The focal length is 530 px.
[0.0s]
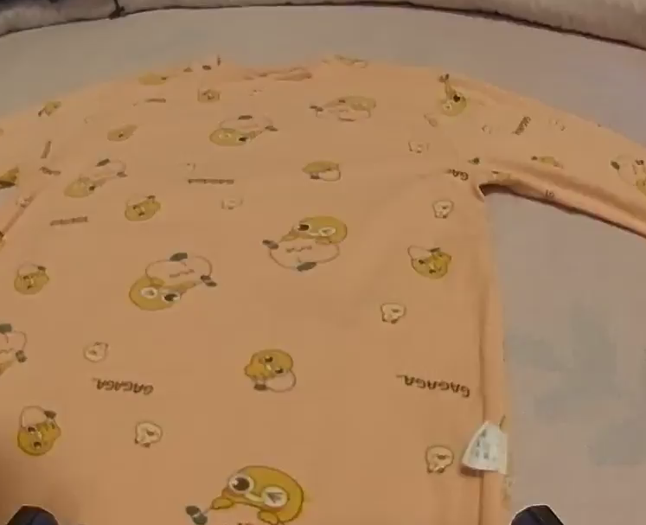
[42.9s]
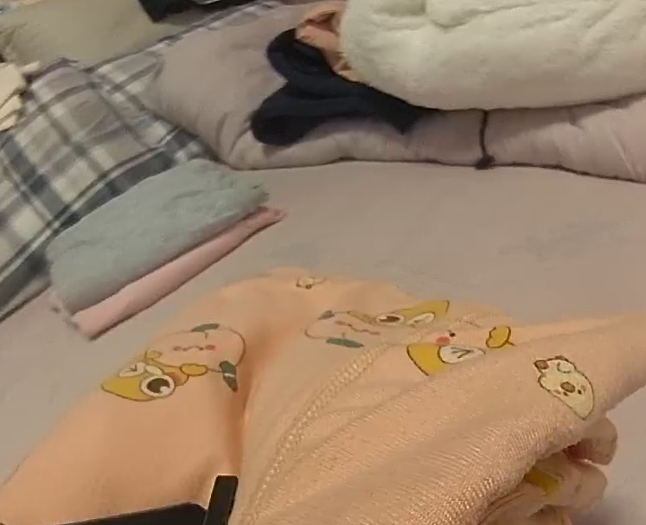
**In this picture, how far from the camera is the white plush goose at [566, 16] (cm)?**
About 43.0 cm.

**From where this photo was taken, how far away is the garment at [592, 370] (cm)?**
About 9.2 cm.

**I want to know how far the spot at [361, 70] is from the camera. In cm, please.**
About 56.5 cm.

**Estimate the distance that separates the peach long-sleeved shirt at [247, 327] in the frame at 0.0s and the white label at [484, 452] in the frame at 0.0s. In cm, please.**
About 12.8 cm.

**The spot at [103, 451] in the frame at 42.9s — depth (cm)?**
About 13.1 cm.

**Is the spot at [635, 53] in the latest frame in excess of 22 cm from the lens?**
Yes.

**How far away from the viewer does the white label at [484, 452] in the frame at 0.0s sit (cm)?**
About 19.9 cm.

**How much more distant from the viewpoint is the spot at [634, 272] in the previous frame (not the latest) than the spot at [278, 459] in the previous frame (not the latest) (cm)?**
About 7.2 cm.

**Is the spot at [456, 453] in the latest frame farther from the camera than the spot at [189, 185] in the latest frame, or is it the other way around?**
The spot at [189, 185] in the latest frame.

